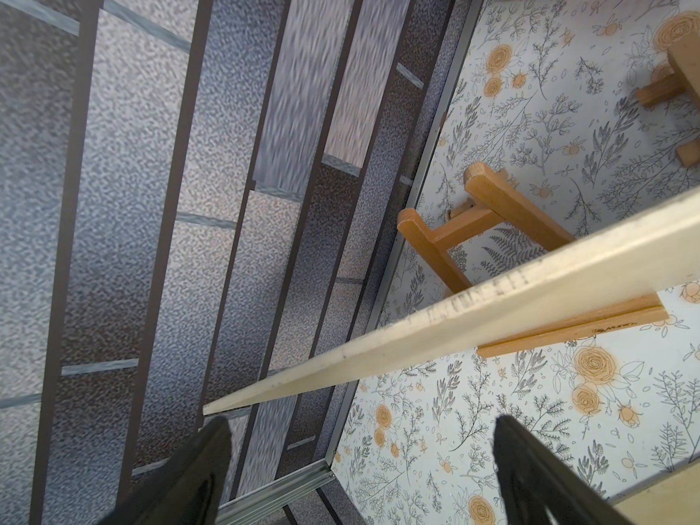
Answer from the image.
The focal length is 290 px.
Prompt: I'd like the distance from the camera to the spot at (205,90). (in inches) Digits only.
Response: 13.4

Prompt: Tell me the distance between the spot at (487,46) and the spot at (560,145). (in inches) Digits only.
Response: 8.3

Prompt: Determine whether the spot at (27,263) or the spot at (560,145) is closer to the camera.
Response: spot at (27,263)

